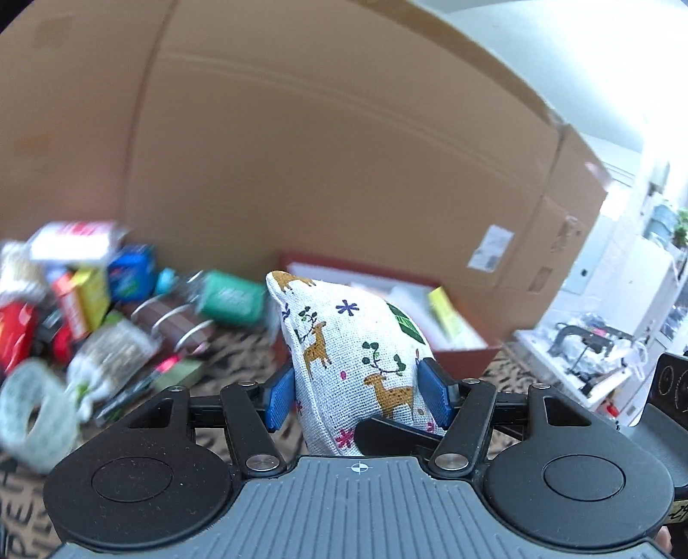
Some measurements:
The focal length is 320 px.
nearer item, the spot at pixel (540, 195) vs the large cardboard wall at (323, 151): large cardboard wall at (323, 151)
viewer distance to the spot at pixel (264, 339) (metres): 0.421
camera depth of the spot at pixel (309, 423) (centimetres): 12.4
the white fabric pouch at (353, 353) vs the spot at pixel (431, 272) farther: spot at pixel (431, 272)
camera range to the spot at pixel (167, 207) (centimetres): 34.1
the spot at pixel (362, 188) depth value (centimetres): 42.0
